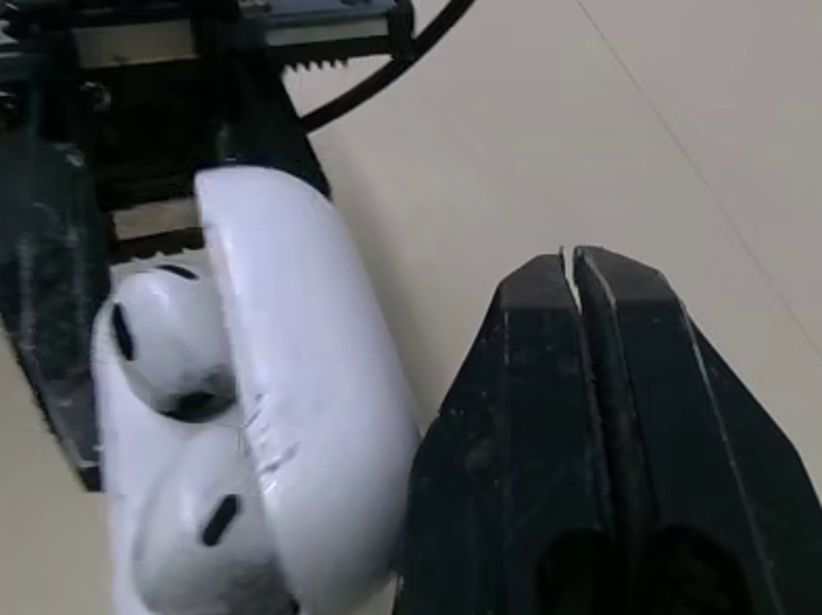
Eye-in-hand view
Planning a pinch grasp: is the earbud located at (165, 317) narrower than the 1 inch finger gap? yep
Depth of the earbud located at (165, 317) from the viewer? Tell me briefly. Maybe 3 inches.
